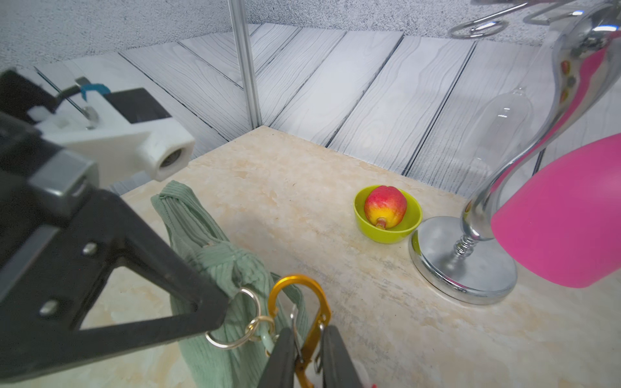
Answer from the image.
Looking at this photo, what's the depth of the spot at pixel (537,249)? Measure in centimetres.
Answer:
That's 17.6 centimetres.
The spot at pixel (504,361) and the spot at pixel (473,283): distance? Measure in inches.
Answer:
That's roughly 3.2 inches.
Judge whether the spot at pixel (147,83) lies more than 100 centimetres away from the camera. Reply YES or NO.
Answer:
NO
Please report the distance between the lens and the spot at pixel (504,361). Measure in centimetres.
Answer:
The depth is 25.1 centimetres.
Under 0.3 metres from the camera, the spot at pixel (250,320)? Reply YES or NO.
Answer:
YES
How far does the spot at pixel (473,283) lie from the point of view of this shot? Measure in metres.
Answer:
The spot at pixel (473,283) sits about 0.295 metres away.
